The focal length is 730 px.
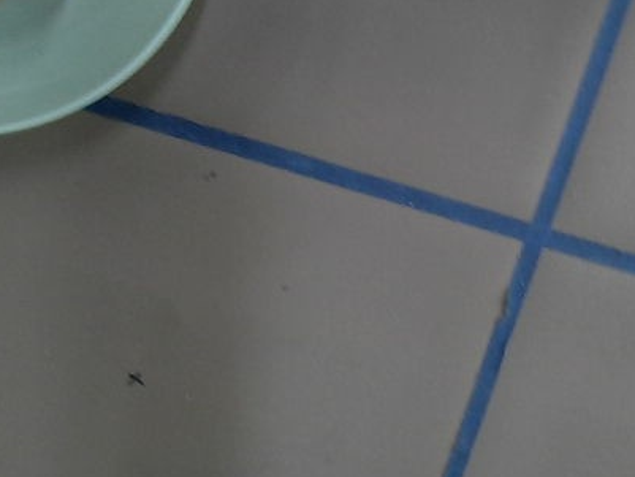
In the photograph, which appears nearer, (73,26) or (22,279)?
(73,26)

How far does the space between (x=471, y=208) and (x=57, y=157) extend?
0.199 m

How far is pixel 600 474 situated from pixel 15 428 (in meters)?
0.296

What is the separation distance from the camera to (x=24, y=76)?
13.07 inches

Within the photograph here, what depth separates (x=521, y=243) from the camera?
1.168ft

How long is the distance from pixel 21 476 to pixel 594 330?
295 millimetres

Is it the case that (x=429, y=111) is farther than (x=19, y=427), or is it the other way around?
(x=19, y=427)

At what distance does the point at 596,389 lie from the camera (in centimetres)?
36.5

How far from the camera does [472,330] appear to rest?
0.362 m

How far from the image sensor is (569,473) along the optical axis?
371mm

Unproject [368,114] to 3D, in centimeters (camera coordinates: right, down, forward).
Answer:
(2.4, -5.9, 35.0)

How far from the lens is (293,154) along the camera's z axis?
1.155 ft

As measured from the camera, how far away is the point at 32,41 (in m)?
0.338

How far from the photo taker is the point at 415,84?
348 millimetres

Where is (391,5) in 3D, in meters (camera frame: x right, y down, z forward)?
(0.035, -0.110, 0.343)

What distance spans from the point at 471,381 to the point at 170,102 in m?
0.201

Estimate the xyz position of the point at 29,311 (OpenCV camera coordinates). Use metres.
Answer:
(-0.139, 0.035, 0.364)

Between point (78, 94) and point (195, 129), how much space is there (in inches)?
2.20

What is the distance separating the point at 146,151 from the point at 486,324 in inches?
7.32

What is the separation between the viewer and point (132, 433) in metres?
0.371
